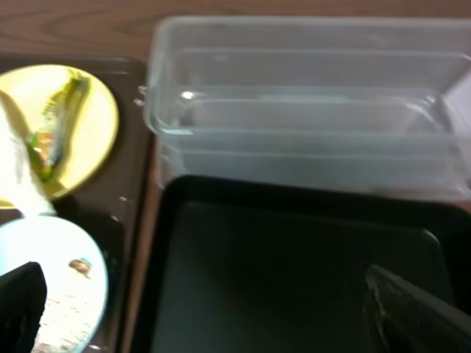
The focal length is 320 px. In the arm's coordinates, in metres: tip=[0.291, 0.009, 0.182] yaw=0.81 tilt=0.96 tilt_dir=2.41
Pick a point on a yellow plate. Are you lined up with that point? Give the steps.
Yellow plate: at (29, 83)
Where the gripper would land if lowered straight down: (205, 336)
Error right in the image: about -0.210 m
Error up in the image: about 0.265 m
Image right, in the arm's axes = (cos(yaw), sin(yaw)) = (cos(0.81), sin(0.81)) = (0.689, 0.724)
Image up, in the arm's axes = (-sin(yaw), cos(yaw)) = (-0.724, 0.689)
Move = error right * image right + error up * image up = -0.210 * (0.689, 0.724) + 0.265 * (-0.724, 0.689) = (-0.337, 0.031) m
Target = tip + move = (0.291, 0.009) + (-0.337, 0.031) = (-0.046, 0.040) m
Distance to move = sqrt((-0.337)^2 + 0.031^2) = 0.338 m
Lined up (within 0.02 m)? 0.338 >= 0.02, so no
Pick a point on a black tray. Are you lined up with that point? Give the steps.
Black tray: at (267, 249)
Where the gripper would land if lowered straight down: (205, 336)
Error right in the image: about 0.056 m
Error up in the image: about 0.072 m
Image right, in the arm's axes = (cos(yaw), sin(yaw)) = (cos(0.81), sin(0.81)) = (0.689, 0.724)
Image up, in the arm's axes = (-sin(yaw), cos(yaw)) = (-0.724, 0.689)
Move = error right * image right + error up * image up = 0.056 * (0.689, 0.724) + 0.072 * (-0.724, 0.689) = (-0.014, 0.090) m
Target = tip + move = (0.291, 0.009) + (-0.014, 0.090) = (0.277, 0.099) m
Distance to move = sqrt((-0.014)^2 + 0.090^2) = 0.091 m
Lined up (within 0.02 m)? 0.091 >= 0.02, so no
